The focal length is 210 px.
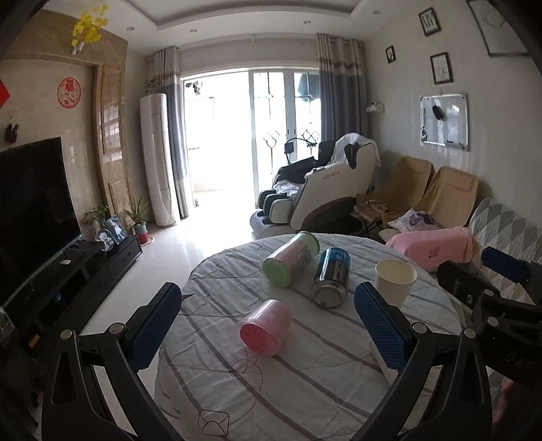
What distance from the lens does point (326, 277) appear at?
1.062ft

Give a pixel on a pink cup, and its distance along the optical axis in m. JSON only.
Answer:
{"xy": [267, 326], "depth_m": 0.236}

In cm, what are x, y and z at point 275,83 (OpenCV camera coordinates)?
(12.2, -192.1, 241.5)

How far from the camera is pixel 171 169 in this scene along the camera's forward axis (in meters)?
2.440

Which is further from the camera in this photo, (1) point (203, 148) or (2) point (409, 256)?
(1) point (203, 148)

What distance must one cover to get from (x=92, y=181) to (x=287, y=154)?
2099mm

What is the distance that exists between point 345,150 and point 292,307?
1856 millimetres

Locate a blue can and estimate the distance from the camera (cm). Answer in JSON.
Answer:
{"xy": [331, 276], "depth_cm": 32.1}

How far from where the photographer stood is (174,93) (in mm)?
2142

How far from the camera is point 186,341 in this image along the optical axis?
266 mm

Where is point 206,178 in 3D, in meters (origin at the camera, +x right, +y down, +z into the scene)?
(-0.940, -0.715, 3.154)

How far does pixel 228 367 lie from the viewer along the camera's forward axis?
229 millimetres

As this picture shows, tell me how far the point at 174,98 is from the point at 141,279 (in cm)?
219.8

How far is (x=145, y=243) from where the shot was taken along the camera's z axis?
2045 mm

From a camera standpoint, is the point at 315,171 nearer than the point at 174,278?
No

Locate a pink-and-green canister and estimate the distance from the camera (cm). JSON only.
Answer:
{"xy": [290, 260], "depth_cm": 37.6}

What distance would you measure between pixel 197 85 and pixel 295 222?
2579mm

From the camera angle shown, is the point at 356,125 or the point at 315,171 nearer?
the point at 315,171

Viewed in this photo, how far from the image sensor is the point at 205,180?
3.168m

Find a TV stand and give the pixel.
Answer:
[85,268]

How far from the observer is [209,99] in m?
2.676

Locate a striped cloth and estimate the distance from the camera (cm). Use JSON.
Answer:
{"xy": [305, 380], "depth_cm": 20.7}
